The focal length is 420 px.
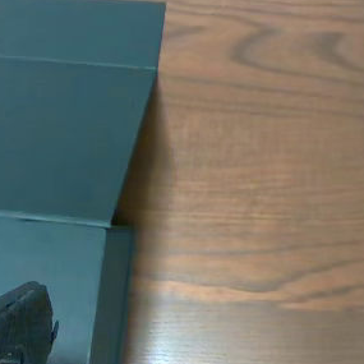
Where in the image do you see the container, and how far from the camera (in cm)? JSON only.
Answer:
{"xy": [9, 151], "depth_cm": 39.7}

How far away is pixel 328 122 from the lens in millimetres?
408

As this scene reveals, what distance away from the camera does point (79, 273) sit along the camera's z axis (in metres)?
0.431

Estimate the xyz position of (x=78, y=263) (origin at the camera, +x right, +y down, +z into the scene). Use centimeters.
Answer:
(-9.9, 8.0, 43.2)

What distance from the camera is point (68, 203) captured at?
0.361 metres

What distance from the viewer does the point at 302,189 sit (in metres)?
0.406

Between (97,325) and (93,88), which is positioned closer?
(97,325)

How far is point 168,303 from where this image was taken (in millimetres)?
416

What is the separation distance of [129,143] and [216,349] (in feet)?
0.694

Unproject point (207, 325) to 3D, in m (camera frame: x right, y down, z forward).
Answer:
(0.026, 0.138, 0.407)

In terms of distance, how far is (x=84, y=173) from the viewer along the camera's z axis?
37.7cm

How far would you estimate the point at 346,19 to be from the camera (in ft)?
1.367

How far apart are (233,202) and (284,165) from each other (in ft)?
0.210

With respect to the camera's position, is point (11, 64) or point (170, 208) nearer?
point (170, 208)

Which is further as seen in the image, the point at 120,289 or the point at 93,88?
the point at 93,88

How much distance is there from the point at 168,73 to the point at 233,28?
0.280ft

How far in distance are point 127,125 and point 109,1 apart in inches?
6.20

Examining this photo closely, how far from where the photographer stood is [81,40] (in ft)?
1.501
